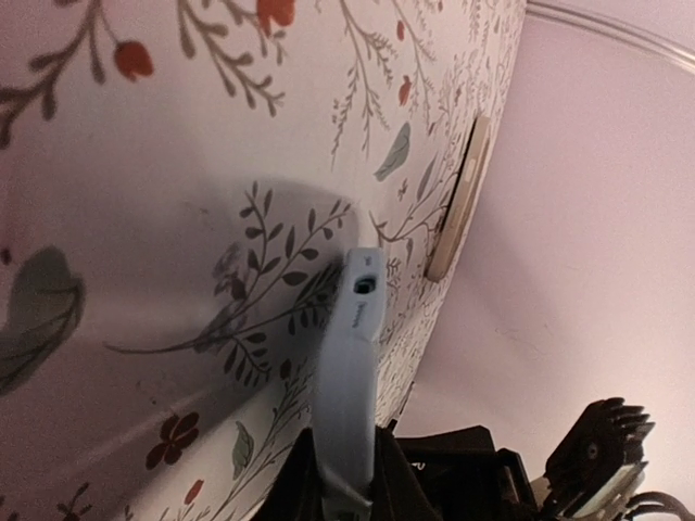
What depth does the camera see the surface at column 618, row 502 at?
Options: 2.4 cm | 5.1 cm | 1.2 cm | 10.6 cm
10.6 cm

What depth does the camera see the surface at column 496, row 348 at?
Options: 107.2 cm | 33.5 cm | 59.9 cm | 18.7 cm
59.9 cm

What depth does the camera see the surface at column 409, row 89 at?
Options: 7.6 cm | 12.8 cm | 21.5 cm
12.8 cm

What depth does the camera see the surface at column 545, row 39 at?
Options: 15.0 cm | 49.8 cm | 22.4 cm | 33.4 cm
49.8 cm

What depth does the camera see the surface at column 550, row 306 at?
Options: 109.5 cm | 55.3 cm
55.3 cm

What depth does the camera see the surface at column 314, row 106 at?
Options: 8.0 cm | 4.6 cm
8.0 cm

